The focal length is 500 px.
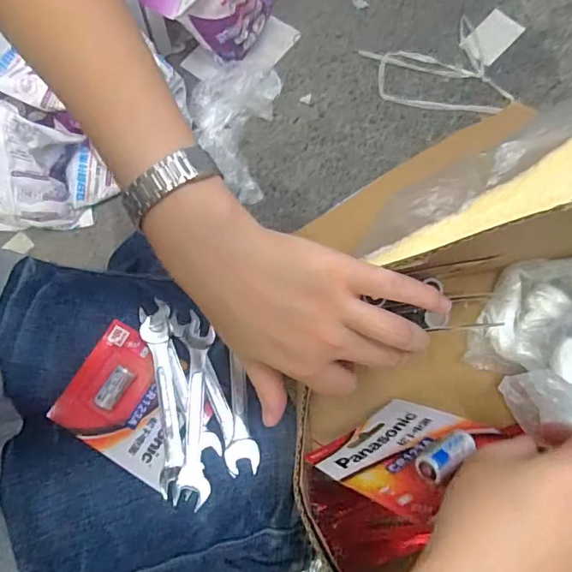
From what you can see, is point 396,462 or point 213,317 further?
point 396,462

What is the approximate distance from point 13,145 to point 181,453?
614mm

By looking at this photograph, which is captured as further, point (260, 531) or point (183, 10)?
point (183, 10)

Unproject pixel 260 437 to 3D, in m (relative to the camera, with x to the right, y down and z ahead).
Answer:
(-0.020, 0.119, 0.391)

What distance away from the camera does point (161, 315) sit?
41.3cm

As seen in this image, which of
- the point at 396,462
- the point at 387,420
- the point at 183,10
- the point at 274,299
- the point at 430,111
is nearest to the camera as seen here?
the point at 274,299

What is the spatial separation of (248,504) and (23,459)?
0.187 meters

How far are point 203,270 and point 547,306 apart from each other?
0.887ft

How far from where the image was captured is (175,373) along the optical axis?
1.326ft

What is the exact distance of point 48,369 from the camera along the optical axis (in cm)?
41.4

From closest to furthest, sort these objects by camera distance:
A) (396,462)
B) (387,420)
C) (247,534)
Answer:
(396,462), (387,420), (247,534)

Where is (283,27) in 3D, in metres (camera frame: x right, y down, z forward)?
(-0.004, -0.519, 1.000)

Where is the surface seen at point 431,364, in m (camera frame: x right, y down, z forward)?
(0.114, 0.061, 0.388)

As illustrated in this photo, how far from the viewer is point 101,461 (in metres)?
0.384

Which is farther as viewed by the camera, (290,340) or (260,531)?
(260,531)

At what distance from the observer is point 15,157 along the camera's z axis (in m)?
0.775

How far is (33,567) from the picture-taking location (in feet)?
1.200

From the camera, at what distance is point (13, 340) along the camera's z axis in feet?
1.351

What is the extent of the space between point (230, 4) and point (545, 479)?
0.886 m

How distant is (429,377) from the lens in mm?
389

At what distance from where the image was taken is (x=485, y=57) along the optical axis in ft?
3.335

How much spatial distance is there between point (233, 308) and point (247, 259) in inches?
1.06

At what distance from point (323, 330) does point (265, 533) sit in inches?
8.87
